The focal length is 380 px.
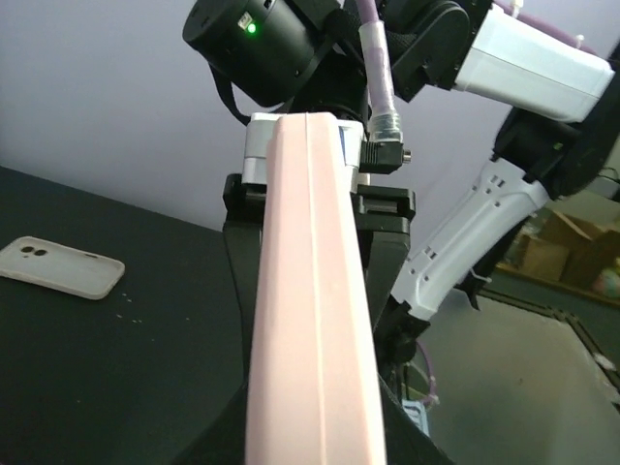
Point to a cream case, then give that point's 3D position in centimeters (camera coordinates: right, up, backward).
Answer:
(60,267), at (-34.9, -4.6, -52.4)

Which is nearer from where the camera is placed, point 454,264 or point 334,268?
point 334,268

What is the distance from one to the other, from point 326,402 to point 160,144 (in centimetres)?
74.2

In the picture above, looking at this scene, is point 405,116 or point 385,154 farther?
point 405,116

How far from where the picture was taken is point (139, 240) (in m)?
0.629

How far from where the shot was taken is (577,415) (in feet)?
1.947

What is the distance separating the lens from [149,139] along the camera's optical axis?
2.340 ft

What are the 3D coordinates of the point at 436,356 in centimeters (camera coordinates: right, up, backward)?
(20.1, -19.5, -61.1)

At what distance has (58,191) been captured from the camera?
0.675 m

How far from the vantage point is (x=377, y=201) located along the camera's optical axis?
199mm

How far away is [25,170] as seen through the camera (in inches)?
30.08

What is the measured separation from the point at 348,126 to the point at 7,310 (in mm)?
508

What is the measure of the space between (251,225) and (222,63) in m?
0.091

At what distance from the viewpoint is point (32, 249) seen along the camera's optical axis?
1.760ft

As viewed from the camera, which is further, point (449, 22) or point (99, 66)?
point (99, 66)

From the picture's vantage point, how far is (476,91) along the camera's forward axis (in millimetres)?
298

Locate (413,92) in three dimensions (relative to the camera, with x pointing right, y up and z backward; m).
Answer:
(0.065, 0.092, -0.244)

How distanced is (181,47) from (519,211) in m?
0.573
